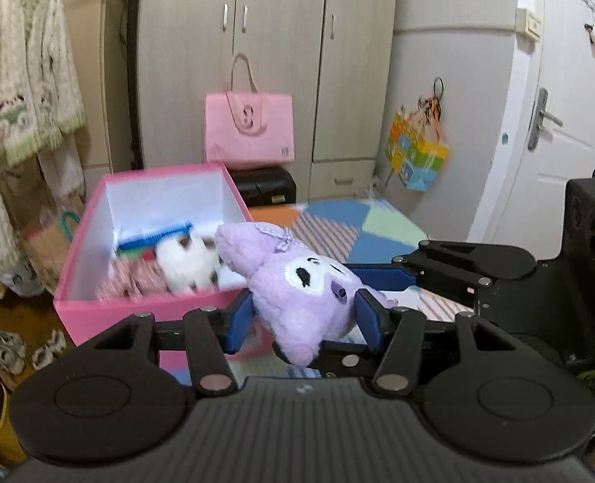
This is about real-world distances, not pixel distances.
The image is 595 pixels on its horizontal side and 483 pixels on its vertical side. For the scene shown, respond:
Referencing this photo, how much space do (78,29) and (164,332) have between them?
128.1 centimetres

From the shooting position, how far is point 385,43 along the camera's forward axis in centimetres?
106.7

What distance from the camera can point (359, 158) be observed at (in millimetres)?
1357

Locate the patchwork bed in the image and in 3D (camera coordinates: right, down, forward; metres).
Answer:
(384,229), at (0.162, -0.021, 0.549)

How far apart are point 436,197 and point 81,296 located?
1102mm

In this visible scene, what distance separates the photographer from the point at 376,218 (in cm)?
58.5

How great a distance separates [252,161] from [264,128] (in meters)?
0.126

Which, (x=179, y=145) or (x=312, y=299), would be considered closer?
(x=312, y=299)

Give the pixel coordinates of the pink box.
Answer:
[144,306]

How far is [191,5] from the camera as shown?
75.3 centimetres

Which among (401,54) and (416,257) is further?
(401,54)

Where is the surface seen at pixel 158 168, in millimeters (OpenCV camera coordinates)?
(-533, -275, 1045)

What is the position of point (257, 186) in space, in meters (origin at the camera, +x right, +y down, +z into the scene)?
(-0.135, -0.185, 1.007)

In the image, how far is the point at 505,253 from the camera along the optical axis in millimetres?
167

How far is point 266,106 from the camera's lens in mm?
988

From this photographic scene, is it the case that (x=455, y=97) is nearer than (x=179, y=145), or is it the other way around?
(x=455, y=97)

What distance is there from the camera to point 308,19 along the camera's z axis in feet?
3.009

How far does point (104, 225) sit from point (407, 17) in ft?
4.435

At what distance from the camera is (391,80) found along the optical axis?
1.196m
